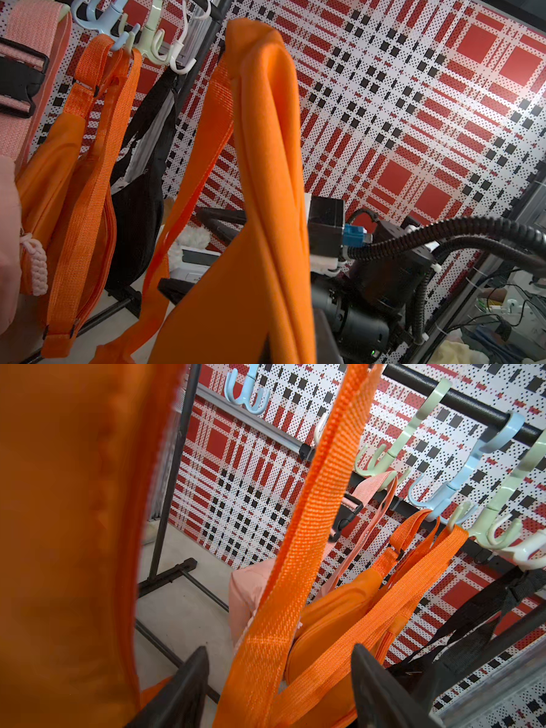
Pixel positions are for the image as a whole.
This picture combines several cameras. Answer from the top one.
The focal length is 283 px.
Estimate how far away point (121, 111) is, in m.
0.39
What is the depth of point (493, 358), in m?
1.15
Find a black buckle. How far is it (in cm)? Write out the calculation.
Location: (11, 81)
Opposite edges: (1, 112), (23, 44)
Size in pixels = √((23 − 1)² + (112 − 44)²) = 71 px
Actual size ≈ 6.7 cm
Distance from the camera = focal length × actual size / size in pixels = 283 × 6.7 / 71 = 26.7 cm
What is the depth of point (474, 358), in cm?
78.3
